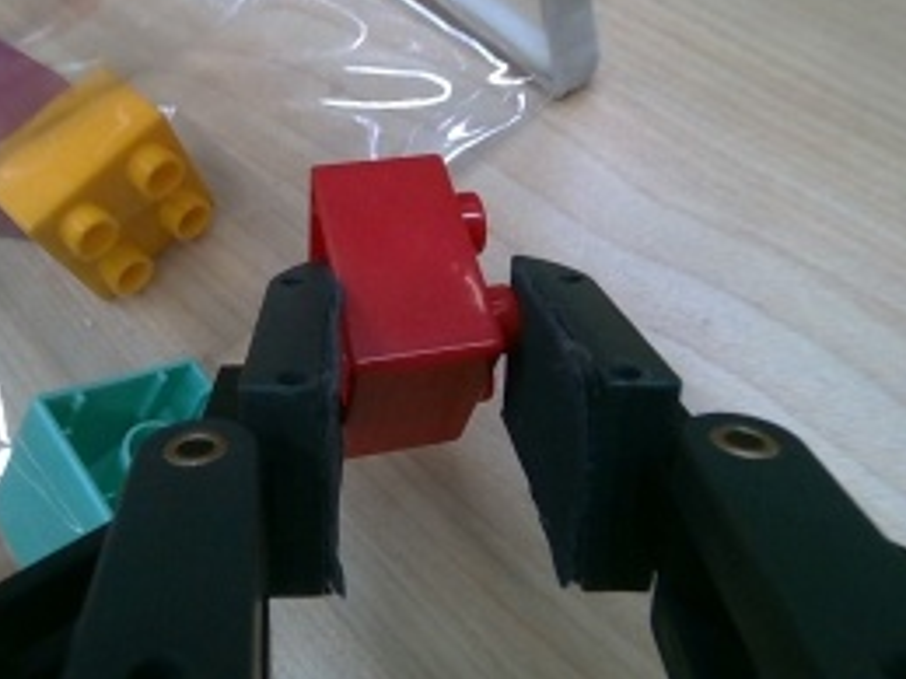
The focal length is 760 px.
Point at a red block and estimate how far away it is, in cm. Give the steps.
Position in the image: (397, 225)
Opposite edges: (391, 160), (442, 439)
Size in pixels = sqrt((442 - 391)^2 + (439 - 160)^2) = 284 px
True size ≈ 3.9 cm
Distance from the camera = focal length * true size / size in pixels = 760 * 3.9 / 284 = 10.4 cm
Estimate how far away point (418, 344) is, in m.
0.087
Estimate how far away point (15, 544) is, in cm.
12.1
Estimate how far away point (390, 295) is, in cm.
9.1
